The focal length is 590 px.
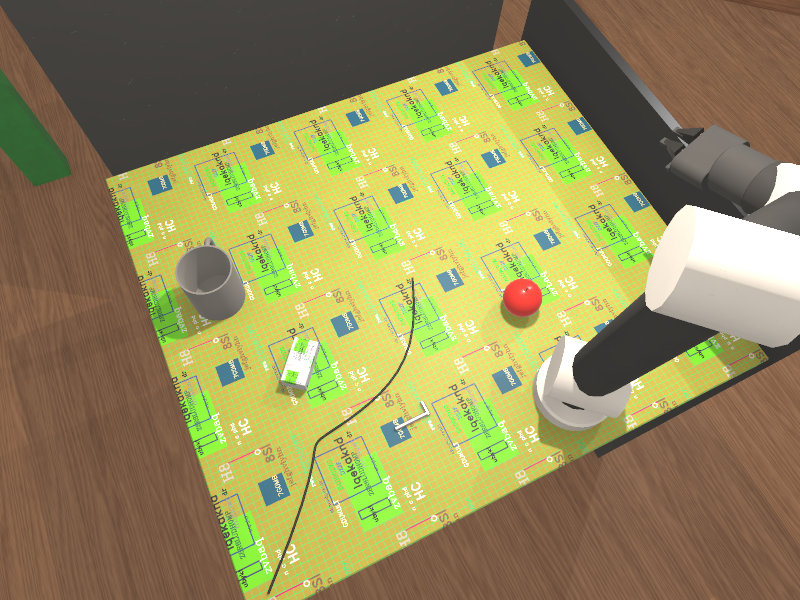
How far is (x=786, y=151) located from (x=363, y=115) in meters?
2.04

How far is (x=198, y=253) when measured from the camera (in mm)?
996

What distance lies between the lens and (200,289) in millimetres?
1062

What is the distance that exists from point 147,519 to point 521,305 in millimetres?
1361

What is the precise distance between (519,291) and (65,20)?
2.939 ft

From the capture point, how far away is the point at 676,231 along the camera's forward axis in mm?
540

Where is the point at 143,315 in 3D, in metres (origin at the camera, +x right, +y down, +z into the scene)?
(-0.874, 0.053, 2.022)

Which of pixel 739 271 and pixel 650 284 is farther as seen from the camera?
pixel 650 284

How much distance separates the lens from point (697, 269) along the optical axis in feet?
1.60

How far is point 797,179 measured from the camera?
27.67 inches

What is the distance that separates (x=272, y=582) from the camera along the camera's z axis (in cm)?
86.8

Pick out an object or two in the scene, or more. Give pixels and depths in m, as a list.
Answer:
- mug (207,277): 1.069 m

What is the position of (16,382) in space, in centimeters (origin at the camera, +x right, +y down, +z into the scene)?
(-123.4, 26.5, 190.9)

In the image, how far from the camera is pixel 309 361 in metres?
0.98

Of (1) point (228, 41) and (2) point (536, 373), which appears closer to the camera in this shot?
(2) point (536, 373)

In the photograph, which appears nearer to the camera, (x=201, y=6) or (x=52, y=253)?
(x=201, y=6)

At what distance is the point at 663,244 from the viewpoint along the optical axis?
0.57m

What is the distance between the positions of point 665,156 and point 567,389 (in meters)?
0.51
